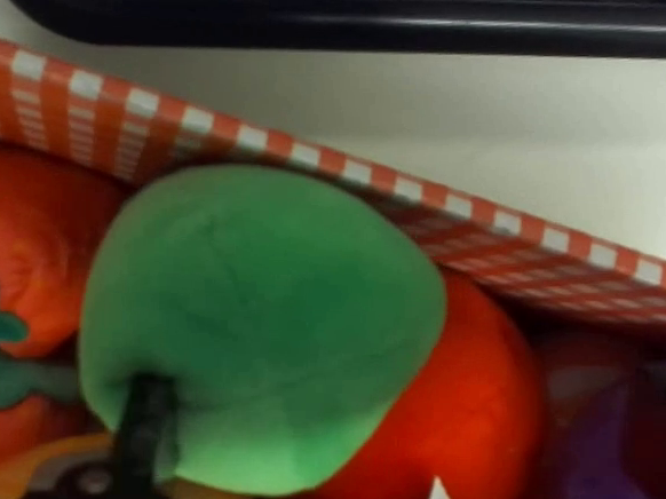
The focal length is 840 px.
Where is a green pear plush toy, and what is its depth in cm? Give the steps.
Location: (264, 296)
Edges: (110, 228), (377, 425)
Size in pixels = sqrt((377 - 110)^2 + (425 - 228)^2) = 332 px
Real size: about 6.4 cm
Depth = focal length * real size / size in pixels = 840 * 6.4 / 332 = 16.2 cm
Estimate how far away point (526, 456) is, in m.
0.206
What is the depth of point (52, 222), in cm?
19.4
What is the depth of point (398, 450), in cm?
18.8
